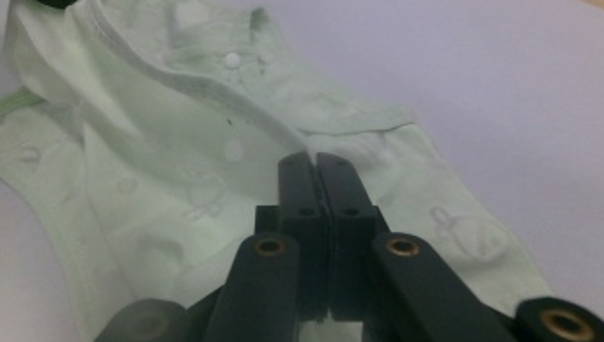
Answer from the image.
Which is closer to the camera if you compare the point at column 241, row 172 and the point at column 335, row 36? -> The point at column 241, row 172
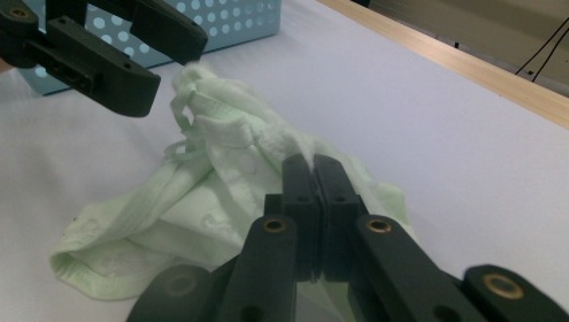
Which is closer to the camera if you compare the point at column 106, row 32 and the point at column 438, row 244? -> The point at column 438, row 244
